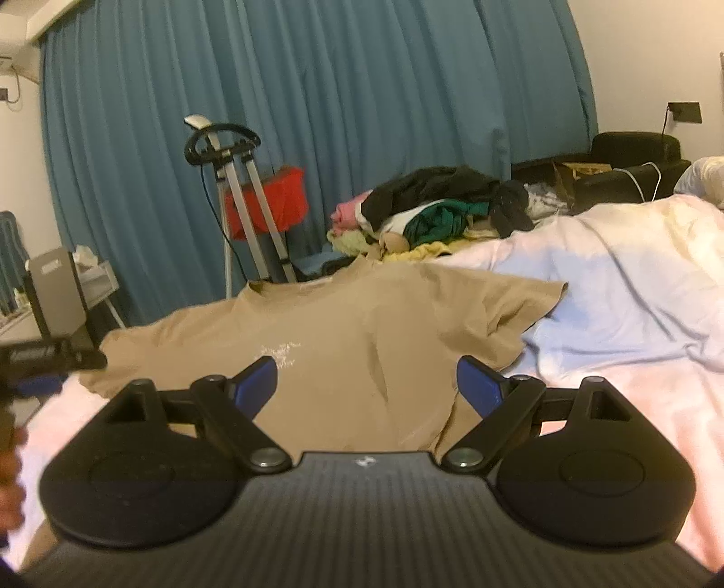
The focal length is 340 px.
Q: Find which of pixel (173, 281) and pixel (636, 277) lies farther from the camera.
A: pixel (173, 281)
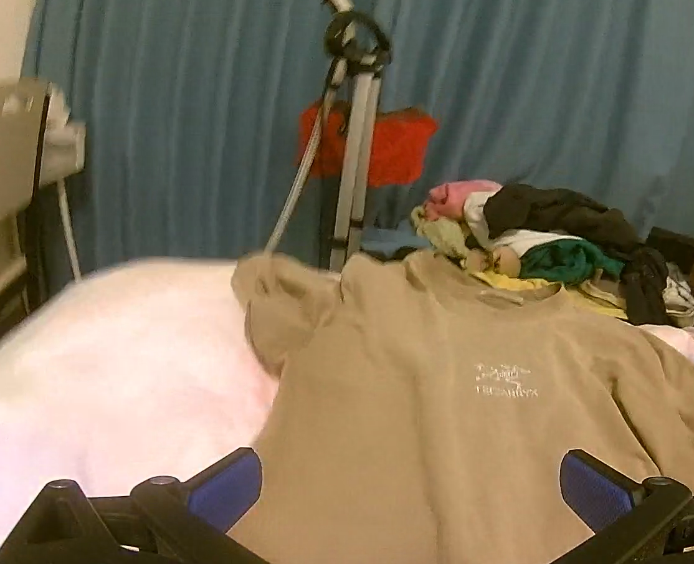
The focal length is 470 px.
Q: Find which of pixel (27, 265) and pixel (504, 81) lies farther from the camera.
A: pixel (504, 81)
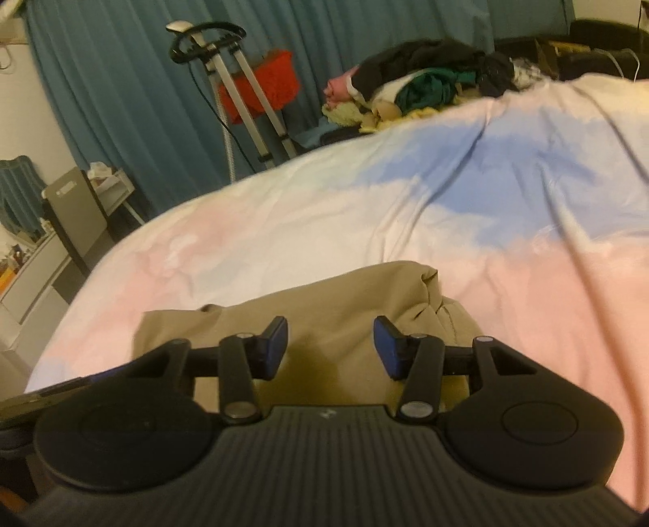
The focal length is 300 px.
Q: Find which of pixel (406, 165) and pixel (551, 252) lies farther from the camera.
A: pixel (406, 165)
